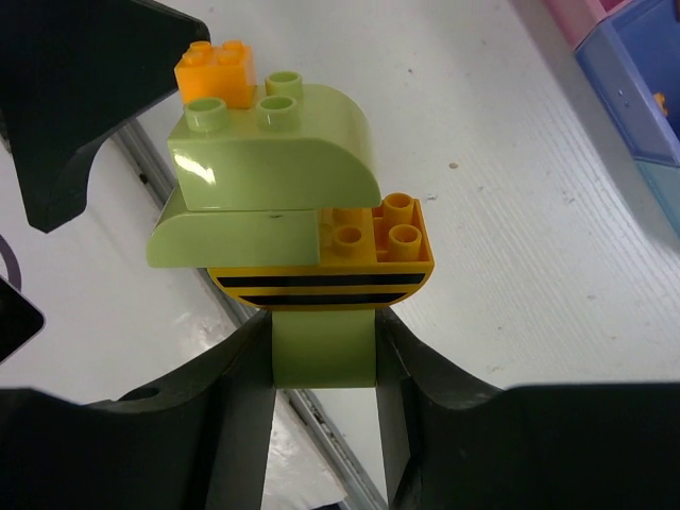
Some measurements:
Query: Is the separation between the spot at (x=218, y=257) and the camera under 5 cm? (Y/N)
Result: N
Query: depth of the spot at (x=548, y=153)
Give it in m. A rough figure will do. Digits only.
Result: 0.27
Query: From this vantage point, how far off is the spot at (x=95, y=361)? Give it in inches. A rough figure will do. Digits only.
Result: 19
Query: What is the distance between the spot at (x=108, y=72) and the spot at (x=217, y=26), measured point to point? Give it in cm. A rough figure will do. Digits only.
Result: 24
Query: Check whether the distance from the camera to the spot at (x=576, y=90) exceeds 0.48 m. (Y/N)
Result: N
